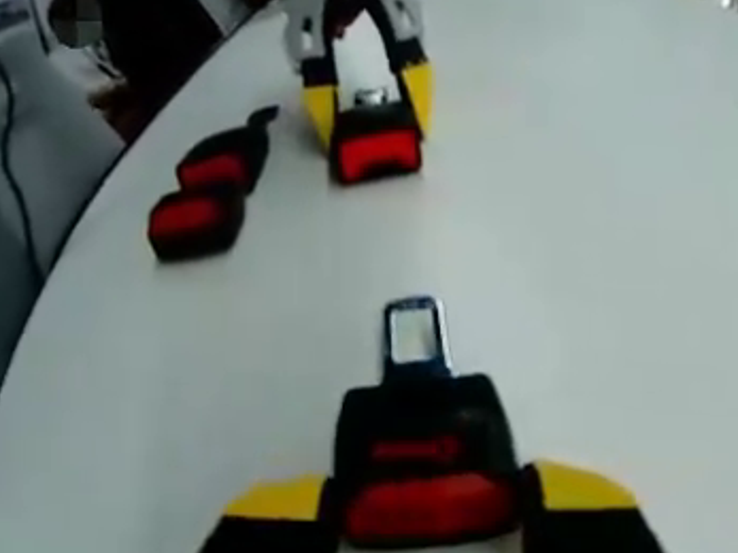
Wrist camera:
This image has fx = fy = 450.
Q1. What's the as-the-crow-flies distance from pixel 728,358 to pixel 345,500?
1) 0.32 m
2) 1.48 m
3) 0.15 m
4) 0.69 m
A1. 3

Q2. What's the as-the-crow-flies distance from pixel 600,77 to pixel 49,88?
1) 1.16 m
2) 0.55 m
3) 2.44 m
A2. 2

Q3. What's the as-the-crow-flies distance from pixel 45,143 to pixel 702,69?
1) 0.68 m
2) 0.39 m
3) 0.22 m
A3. 1

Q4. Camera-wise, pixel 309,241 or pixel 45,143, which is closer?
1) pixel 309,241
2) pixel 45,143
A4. 1

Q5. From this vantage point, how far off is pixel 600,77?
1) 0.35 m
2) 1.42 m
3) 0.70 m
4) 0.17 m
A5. 1

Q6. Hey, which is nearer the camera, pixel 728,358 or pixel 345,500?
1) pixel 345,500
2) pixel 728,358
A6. 1

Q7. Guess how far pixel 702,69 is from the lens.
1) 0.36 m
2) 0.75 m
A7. 1

